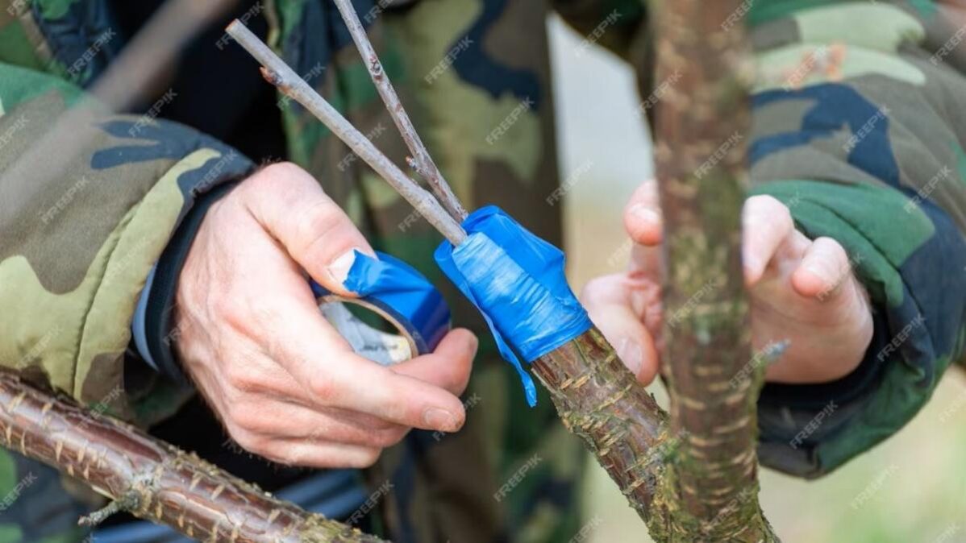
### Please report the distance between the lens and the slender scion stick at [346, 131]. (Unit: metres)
About 0.568 m

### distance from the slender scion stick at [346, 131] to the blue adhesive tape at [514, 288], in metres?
About 0.083 m

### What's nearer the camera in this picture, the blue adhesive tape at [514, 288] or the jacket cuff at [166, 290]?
The blue adhesive tape

